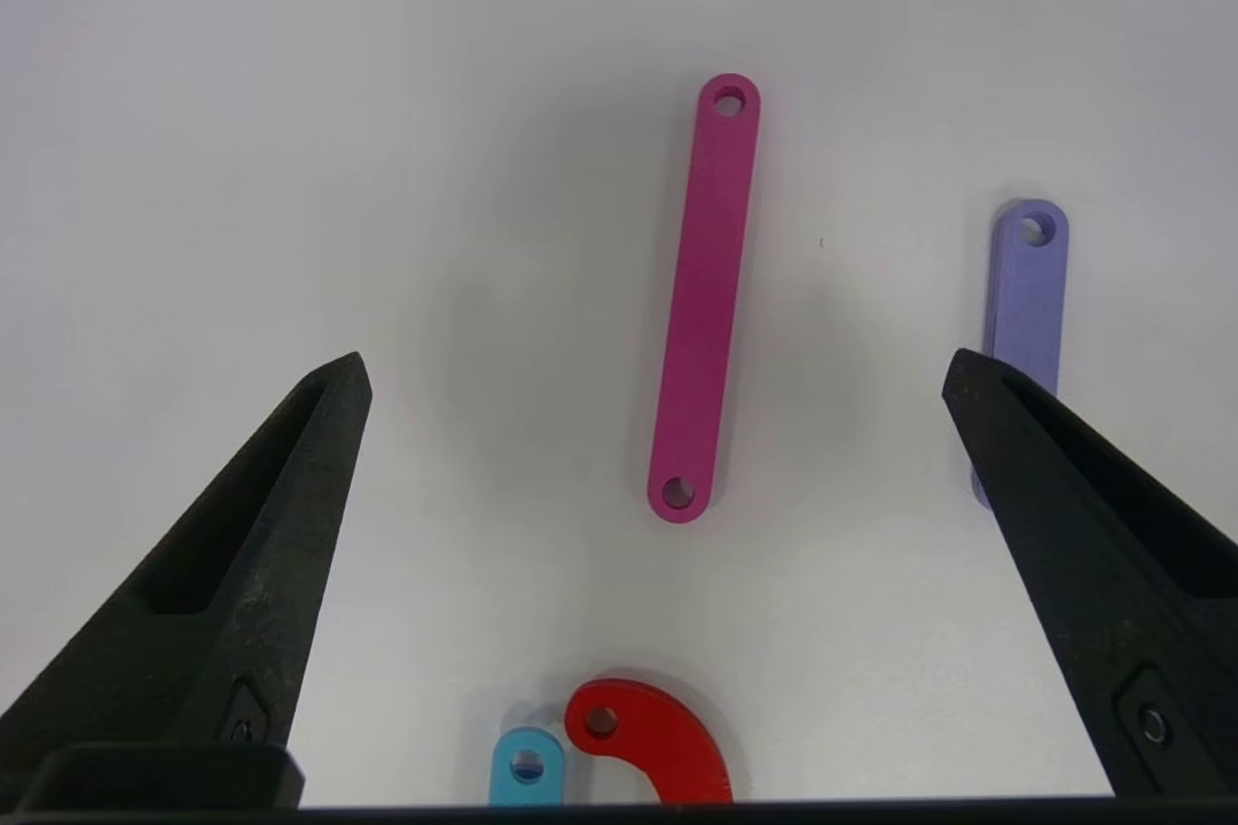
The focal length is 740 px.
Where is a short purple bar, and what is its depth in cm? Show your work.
Pixel: (1025, 287)
Endpoints: (987, 292), (1064, 297)
Size in the image = √((1064 − 987)² + (297 − 292)²) = 77 px
Actual size ≈ 2.0 cm
Distance from the camera = focal length × actual size ÷ size in the image = 740 × 2.0 ÷ 77 = 19.2 cm
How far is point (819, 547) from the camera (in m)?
0.21
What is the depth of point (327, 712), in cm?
21.8
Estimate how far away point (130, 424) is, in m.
0.23
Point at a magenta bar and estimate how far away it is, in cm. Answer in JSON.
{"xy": [704, 297], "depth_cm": 20.8}
